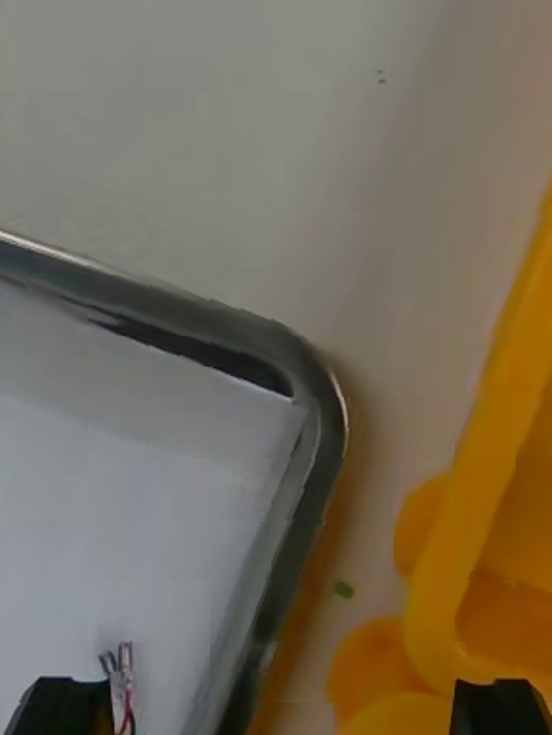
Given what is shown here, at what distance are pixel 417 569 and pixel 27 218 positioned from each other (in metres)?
0.18

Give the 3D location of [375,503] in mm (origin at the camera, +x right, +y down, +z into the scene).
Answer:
(37, 51, 286)

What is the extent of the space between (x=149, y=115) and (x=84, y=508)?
0.15 m

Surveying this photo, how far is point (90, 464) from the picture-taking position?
0.28 meters

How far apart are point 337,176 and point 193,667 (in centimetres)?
19.0

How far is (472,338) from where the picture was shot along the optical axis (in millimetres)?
276

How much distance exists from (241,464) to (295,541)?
3.6 centimetres

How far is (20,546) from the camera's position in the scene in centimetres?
28.6

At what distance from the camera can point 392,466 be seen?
283 mm

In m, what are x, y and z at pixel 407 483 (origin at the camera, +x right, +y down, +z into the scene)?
(0.049, 0.043, 0.284)

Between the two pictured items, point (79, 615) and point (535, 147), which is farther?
point (79, 615)

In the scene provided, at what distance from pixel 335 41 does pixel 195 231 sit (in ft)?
0.28

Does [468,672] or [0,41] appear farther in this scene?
[0,41]

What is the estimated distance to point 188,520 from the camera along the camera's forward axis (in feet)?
0.92

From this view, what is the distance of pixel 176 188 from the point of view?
27.2cm

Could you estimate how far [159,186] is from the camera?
10.70 inches

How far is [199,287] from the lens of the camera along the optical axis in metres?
0.28

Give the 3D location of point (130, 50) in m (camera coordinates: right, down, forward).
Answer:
(-0.052, -0.114, 0.266)

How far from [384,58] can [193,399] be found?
0.14 m

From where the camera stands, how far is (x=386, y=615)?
0.955 ft

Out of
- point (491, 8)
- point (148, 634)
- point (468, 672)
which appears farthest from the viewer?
point (148, 634)

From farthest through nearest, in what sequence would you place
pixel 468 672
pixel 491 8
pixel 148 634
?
pixel 148 634 → pixel 491 8 → pixel 468 672
